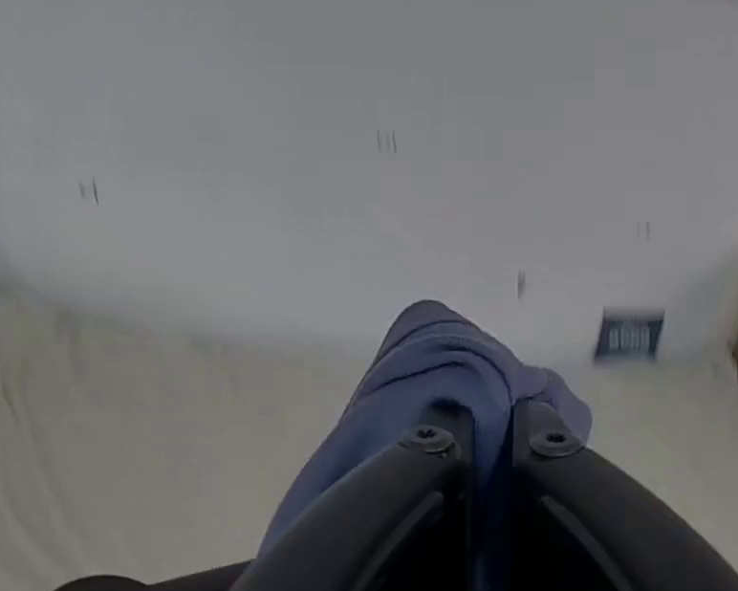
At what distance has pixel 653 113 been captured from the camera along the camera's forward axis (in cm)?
100.3

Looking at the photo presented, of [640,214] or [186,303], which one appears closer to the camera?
[640,214]

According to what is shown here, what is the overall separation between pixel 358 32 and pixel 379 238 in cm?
41.9

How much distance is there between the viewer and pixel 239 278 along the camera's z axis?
1175 millimetres

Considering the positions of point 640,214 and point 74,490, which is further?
point 640,214

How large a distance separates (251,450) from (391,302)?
46.7 cm

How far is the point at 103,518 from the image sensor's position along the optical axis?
0.681m

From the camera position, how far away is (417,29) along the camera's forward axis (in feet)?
3.120

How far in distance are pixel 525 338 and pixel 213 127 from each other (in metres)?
0.819

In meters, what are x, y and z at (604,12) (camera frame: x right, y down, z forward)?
(0.464, -0.564, 0.917)

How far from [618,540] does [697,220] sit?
1287mm

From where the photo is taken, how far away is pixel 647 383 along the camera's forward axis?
3.664ft

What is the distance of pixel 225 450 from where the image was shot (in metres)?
0.857

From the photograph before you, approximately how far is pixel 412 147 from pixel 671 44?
1.990ft

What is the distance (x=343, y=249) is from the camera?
1142mm

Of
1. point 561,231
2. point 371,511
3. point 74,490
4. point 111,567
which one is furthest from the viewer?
point 561,231

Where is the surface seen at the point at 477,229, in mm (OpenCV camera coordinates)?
(226, -135, 1120)

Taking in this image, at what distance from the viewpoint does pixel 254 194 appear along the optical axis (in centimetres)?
109.8

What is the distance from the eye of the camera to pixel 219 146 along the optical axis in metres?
1.059

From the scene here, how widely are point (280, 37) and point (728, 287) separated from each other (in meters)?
1.217

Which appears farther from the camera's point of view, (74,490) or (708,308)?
(708,308)

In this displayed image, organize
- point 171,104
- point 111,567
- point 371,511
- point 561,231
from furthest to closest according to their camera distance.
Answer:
1. point 561,231
2. point 171,104
3. point 111,567
4. point 371,511

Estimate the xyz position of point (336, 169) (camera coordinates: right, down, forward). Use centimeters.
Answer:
(-6.7, -24.6, 107.1)
